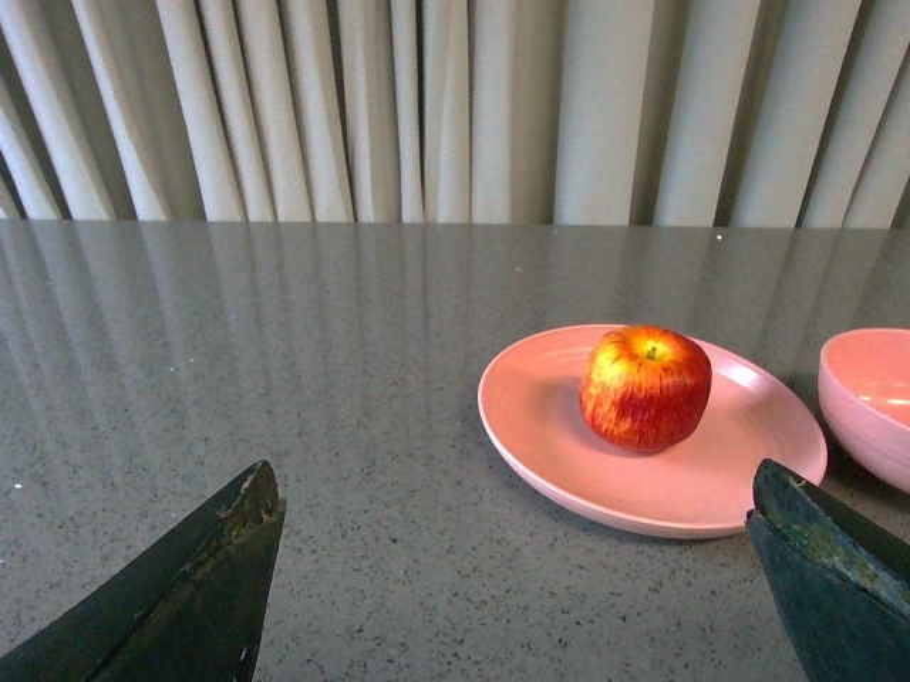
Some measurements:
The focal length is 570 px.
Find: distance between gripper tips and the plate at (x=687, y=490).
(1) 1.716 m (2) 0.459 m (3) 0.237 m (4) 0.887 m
3

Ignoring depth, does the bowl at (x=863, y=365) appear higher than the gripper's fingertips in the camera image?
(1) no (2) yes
2

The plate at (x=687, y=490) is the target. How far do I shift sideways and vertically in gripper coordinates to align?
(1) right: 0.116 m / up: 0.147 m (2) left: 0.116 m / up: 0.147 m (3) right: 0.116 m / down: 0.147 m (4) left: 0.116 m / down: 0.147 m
3

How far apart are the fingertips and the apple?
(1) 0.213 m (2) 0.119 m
1

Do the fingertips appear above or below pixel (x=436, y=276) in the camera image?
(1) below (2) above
1

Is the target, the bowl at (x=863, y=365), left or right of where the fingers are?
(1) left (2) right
2

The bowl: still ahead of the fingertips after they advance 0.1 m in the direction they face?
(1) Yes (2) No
1

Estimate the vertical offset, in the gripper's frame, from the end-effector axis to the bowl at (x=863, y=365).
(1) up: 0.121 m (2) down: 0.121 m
2

